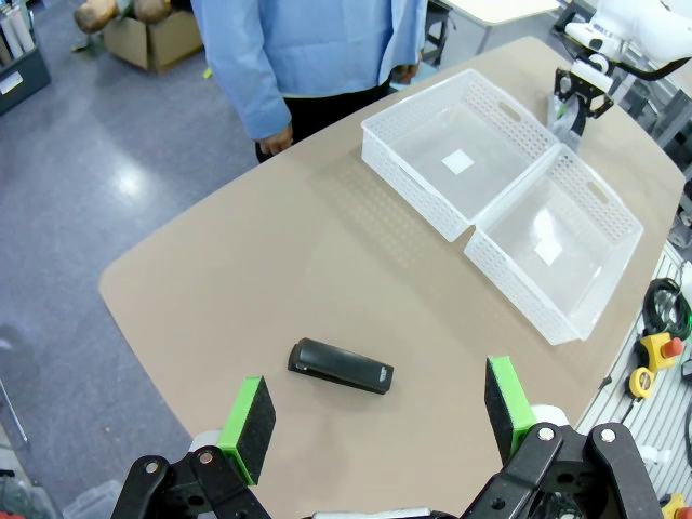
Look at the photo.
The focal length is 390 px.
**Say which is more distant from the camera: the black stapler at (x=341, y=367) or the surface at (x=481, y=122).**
The surface at (x=481, y=122) is further.

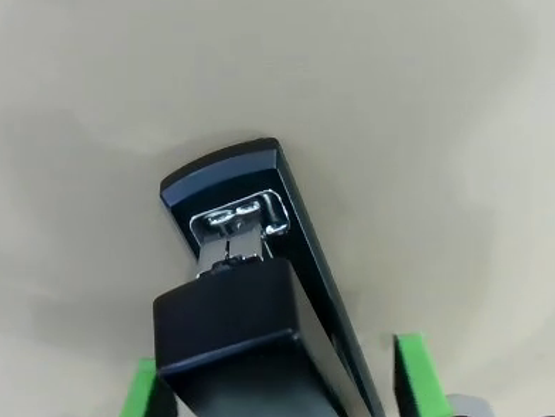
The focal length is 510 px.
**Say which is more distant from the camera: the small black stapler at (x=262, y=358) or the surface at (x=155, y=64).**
The surface at (x=155, y=64) is further.

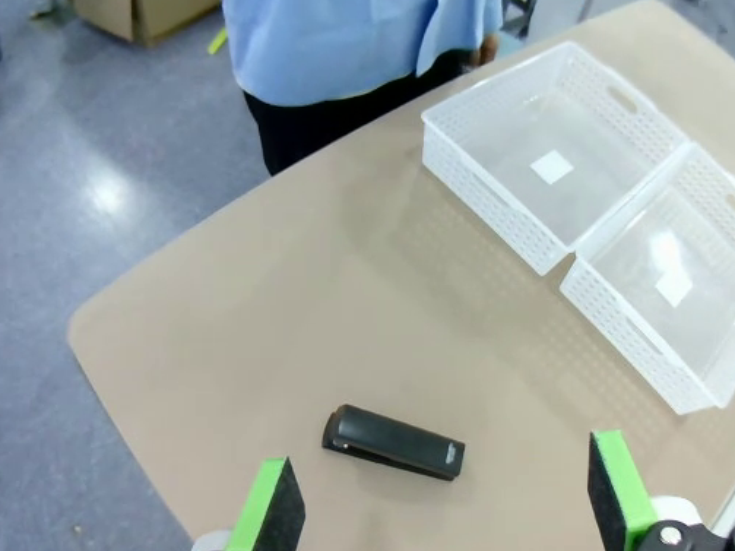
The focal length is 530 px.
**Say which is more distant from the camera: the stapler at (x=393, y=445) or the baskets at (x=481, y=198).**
The baskets is further.

